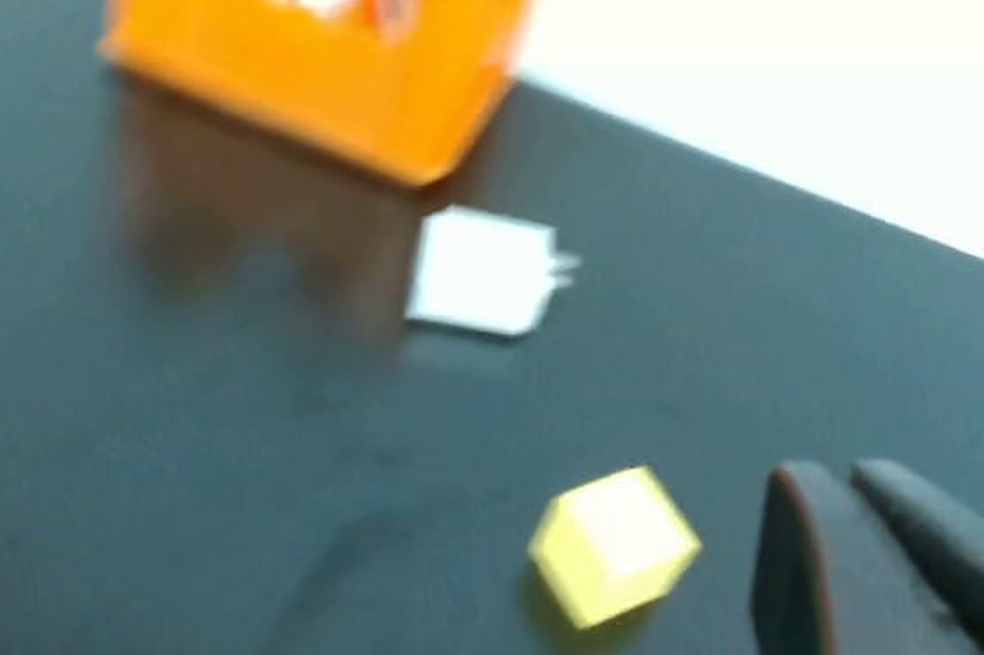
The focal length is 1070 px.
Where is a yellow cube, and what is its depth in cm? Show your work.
Position in the image: (613, 547)
Opposite edges: (549, 585), (672, 506)
Apparent span = √((672 − 549)² + (585 − 506)²) = 146 px
True span ≈ 5.4 cm
Depth = focal length × true span ÷ apparent span = 1070 × 5.4 ÷ 146 = 39.6 cm
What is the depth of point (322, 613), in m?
0.369
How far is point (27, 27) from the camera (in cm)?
55.8
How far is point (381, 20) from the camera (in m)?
0.508
